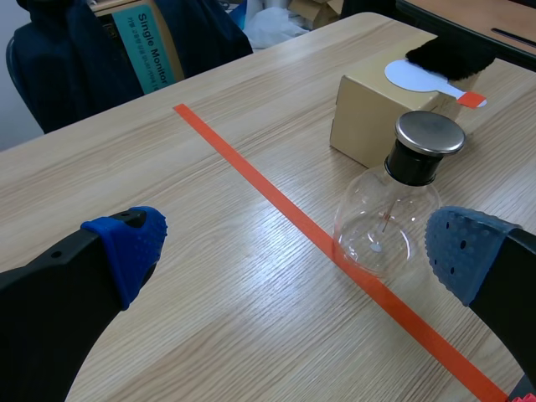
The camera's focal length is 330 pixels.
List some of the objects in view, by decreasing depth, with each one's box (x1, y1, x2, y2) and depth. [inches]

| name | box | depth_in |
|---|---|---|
| white plastic bag | [244, 8, 308, 49] | 80.6 |
| monitor cardboard box | [91, 0, 184, 94] | 21.3 |
| black chair | [6, 38, 39, 124] | 20.4 |
| dark blue jacket | [13, 0, 252, 133] | 20.2 |
| beige cardboard box | [330, 32, 477, 168] | 14.4 |
| black fluffy brush | [406, 37, 495, 80] | 14.2 |
| orange tape strip | [457, 91, 486, 108] | 12.9 |
| orange tape strip | [174, 105, 508, 402] | 10.3 |

